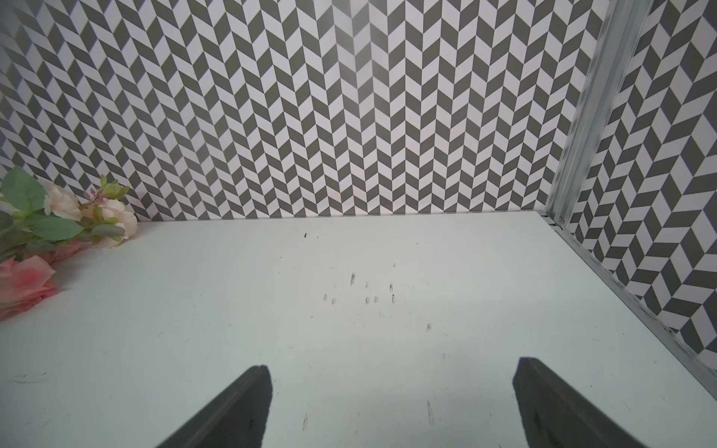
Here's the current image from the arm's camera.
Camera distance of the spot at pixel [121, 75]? roughly 394 mm
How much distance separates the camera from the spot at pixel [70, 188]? roughly 490 mm
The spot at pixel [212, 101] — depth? roughly 410 mm
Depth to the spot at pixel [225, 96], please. roughly 406 mm
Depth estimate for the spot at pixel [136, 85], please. roughly 400 mm
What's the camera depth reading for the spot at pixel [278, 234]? roughly 439 mm
